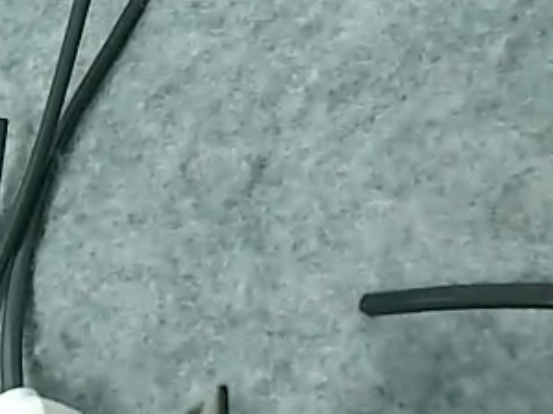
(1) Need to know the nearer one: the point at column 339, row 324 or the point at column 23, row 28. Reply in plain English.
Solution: the point at column 339, row 324
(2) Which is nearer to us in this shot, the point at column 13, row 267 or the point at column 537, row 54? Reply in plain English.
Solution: Going with the point at column 537, row 54.
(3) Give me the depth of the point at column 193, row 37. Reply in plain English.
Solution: 8.7 inches from the camera.
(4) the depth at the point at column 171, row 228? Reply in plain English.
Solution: Its depth is about 7.8 inches.
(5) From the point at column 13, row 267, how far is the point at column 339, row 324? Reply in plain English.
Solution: Around 3.4 inches, point to point.
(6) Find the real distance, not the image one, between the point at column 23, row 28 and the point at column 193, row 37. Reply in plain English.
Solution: They're about 2.4 inches apart.
